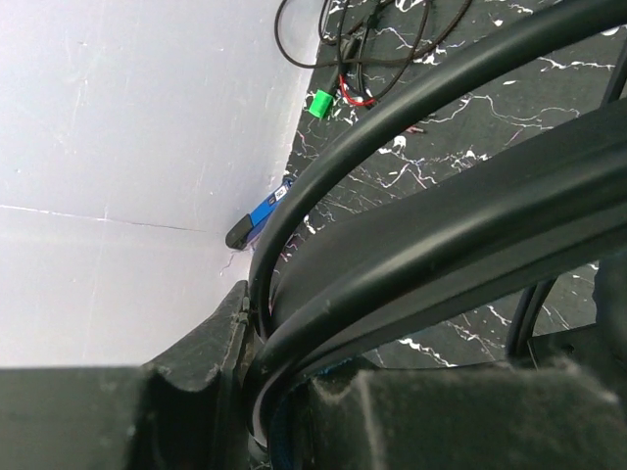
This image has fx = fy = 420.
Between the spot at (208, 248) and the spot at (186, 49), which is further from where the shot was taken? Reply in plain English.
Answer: Given the spot at (186, 49) and the spot at (208, 248), the farther one from the lens is the spot at (208, 248).
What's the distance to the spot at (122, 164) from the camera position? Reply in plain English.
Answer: The z-distance from the camera to the spot at (122, 164) is 52.4 centimetres.
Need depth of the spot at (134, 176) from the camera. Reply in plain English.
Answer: From where the picture was taken, the spot at (134, 176) is about 53.8 centimetres away.
